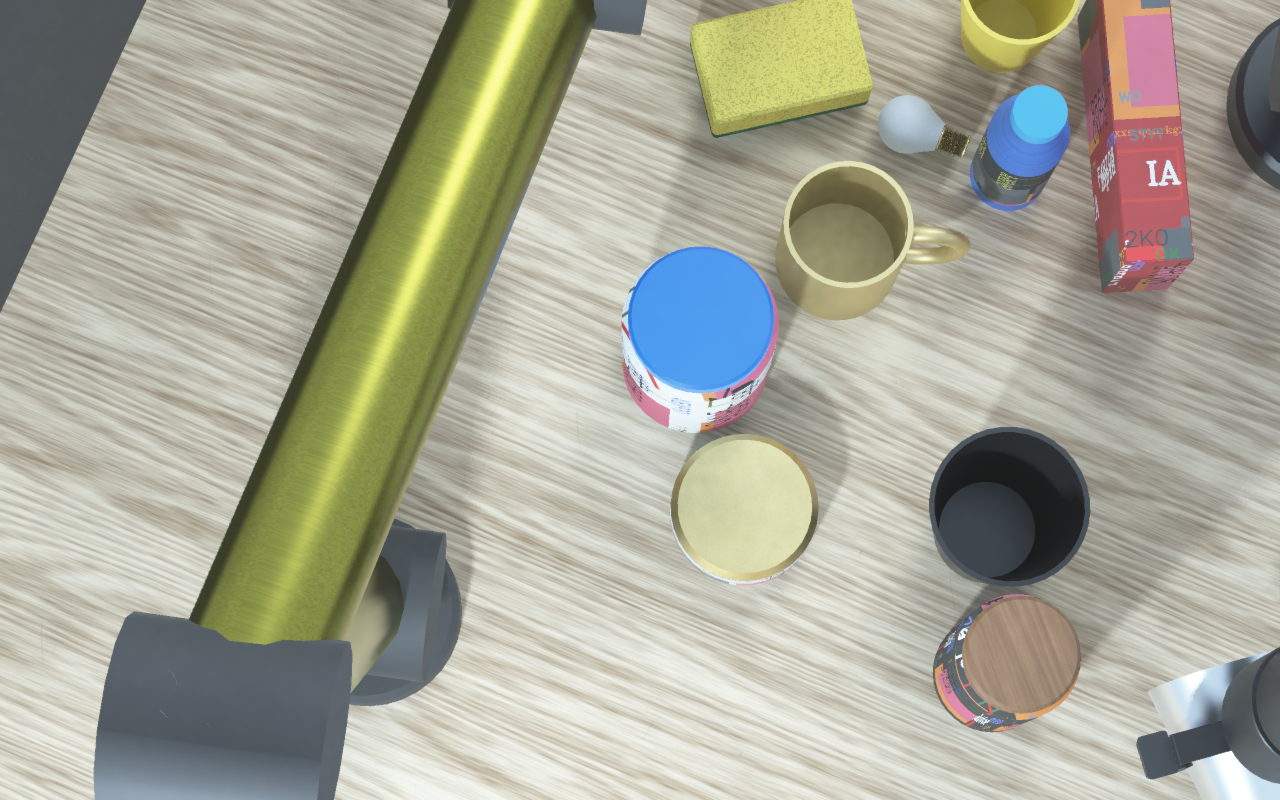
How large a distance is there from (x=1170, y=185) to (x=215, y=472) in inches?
22.63

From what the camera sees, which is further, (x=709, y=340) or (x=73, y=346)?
(x=73, y=346)

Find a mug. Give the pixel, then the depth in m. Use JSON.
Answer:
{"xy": [852, 240], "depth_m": 1.807}

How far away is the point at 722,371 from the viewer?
165.6 cm

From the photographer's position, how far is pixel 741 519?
1749mm

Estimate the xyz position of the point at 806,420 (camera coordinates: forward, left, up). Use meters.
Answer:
(1.794, -0.098, -0.012)

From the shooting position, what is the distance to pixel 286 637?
1229 millimetres

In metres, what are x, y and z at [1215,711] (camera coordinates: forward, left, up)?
(1.631, -0.307, -0.166)

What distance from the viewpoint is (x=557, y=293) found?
5.923ft

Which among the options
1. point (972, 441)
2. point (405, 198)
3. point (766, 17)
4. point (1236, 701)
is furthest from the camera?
point (766, 17)

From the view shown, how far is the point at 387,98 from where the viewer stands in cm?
182.4

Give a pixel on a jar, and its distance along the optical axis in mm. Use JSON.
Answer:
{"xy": [698, 339], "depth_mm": 1659}

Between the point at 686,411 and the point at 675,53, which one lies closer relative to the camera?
the point at 686,411

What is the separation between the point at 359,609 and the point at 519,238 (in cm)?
39.0

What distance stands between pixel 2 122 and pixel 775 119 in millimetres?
452

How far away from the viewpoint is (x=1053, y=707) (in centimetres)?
163.7

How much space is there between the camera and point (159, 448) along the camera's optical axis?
178.9cm

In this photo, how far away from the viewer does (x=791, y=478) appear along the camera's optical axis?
1.753 meters

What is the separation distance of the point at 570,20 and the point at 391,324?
0.177 meters
